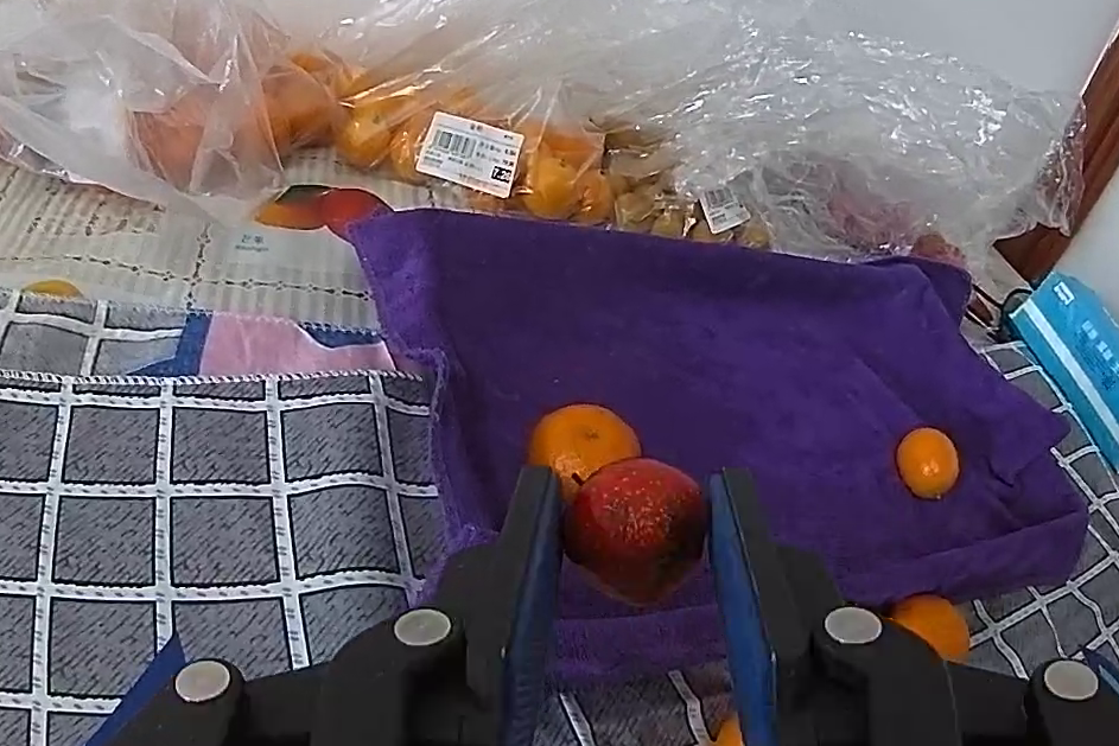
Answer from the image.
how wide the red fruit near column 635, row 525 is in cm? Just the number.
2.3
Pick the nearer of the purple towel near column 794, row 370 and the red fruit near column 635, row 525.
red fruit
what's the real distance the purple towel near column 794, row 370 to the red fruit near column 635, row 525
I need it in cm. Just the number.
28.9
